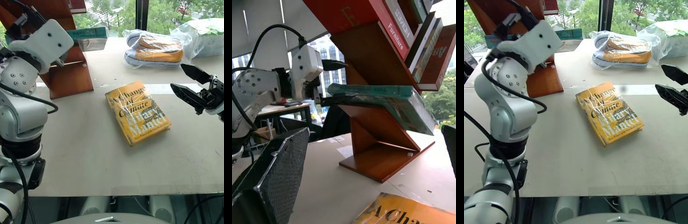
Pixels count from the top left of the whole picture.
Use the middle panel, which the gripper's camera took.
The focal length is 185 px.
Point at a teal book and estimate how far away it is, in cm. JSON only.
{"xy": [379, 100], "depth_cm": 37.2}
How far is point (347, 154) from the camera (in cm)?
56.4
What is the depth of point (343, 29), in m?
0.39
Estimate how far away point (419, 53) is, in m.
0.41
